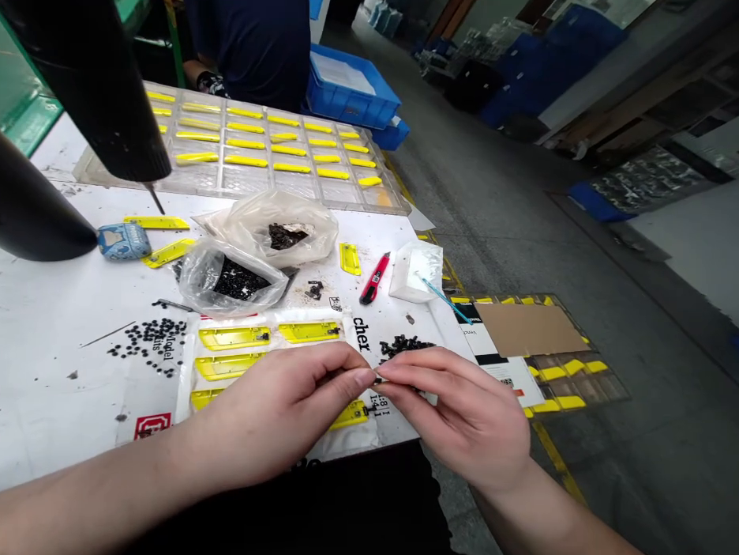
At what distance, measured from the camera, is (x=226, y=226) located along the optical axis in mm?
294

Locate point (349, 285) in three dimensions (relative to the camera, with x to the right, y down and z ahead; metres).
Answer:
(-0.031, 0.017, 0.379)

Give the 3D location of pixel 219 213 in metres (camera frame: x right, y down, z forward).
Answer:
(-0.213, -0.121, 0.324)

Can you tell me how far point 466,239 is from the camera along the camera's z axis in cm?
200.3

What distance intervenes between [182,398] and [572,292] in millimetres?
2731

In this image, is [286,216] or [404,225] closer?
[286,216]

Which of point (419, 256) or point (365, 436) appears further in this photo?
point (419, 256)

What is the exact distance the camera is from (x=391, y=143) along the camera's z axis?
62.25 inches

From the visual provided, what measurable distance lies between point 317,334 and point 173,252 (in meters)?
0.235

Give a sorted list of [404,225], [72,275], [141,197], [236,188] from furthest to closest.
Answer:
1. [404,225]
2. [236,188]
3. [141,197]
4. [72,275]

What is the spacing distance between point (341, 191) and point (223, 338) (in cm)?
42.4

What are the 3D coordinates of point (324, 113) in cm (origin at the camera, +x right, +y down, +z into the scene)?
(-22.2, -104.9, 119.7)

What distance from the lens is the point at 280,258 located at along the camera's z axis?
314 mm

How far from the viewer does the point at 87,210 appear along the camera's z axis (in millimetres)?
263

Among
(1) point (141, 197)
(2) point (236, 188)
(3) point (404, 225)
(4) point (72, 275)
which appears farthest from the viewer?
(3) point (404, 225)

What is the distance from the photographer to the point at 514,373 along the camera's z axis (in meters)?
0.690

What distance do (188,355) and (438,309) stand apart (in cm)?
36.2

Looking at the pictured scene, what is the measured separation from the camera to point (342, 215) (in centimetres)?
46.0

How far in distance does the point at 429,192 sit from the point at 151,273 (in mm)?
2207

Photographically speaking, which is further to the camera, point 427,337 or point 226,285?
point 427,337

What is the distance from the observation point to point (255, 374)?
15.9cm

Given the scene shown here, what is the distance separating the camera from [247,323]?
0.277 m

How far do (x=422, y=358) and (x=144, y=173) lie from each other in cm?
25.3
